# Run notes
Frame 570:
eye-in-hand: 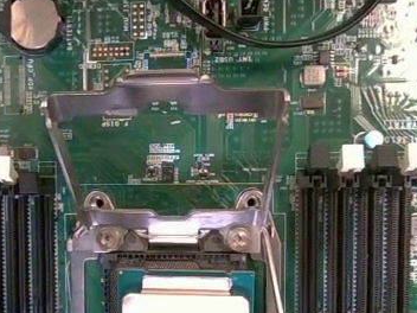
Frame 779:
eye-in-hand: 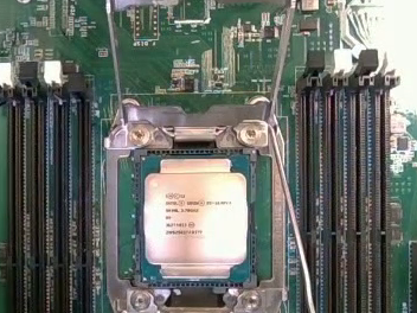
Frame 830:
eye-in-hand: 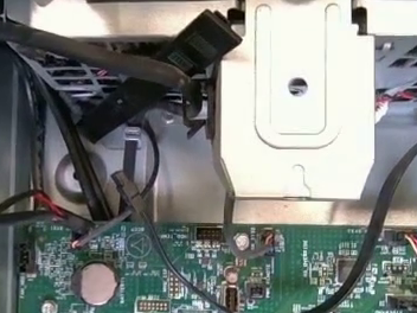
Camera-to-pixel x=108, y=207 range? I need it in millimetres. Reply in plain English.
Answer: It's about 240 millimeters away.
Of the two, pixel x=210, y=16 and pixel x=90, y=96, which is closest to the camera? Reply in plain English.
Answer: Pixel x=210, y=16, it seems.
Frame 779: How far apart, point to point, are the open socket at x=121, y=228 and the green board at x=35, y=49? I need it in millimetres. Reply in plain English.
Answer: Looks like 88 millimeters.
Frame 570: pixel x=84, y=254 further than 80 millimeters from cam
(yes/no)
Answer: Yes.
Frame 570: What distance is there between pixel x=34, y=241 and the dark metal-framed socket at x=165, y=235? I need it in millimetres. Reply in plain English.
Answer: The distance is about 49 millimeters.
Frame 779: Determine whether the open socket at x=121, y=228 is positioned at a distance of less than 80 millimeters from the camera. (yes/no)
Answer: No.
